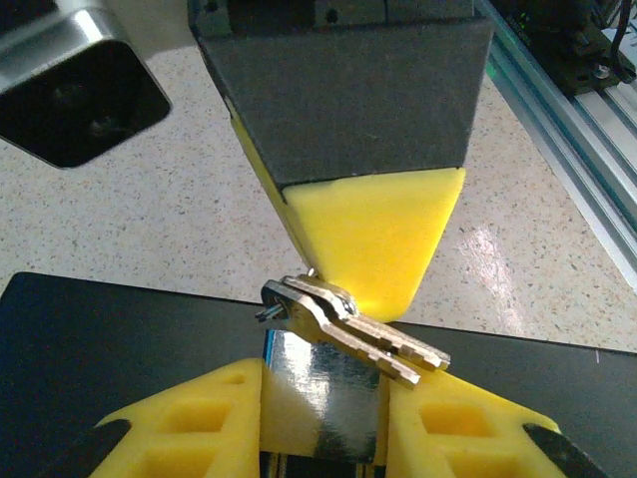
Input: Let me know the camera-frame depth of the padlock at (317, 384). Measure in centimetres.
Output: Estimated at 8.4 centimetres.
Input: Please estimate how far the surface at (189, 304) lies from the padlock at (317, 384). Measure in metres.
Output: Looks like 0.054 metres.
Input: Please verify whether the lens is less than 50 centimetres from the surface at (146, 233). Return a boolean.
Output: true
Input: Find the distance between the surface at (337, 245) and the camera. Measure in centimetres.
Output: Looks like 7.7 centimetres.
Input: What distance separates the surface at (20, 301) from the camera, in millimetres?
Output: It's roughly 124 millimetres from the lens.
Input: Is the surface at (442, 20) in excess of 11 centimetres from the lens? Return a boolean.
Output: false
